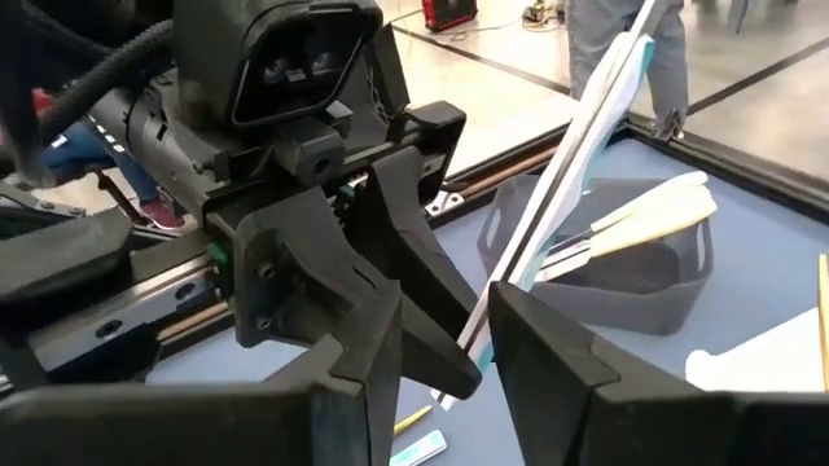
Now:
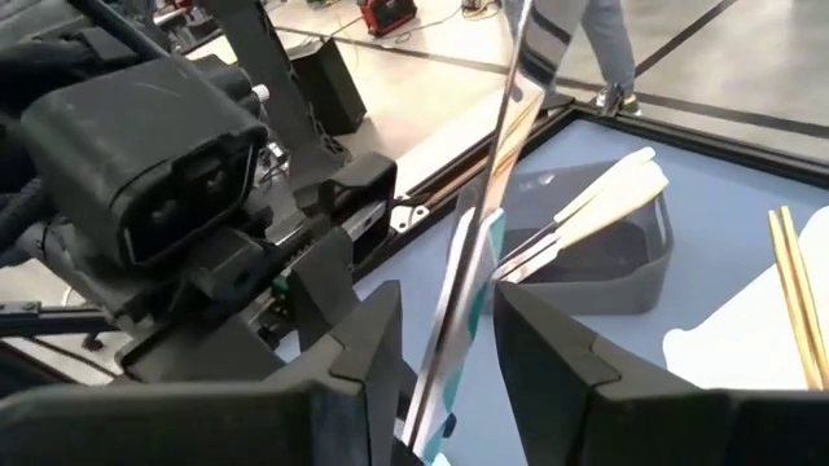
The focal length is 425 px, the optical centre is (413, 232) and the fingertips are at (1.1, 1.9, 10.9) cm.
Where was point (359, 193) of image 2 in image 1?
[423, 140]
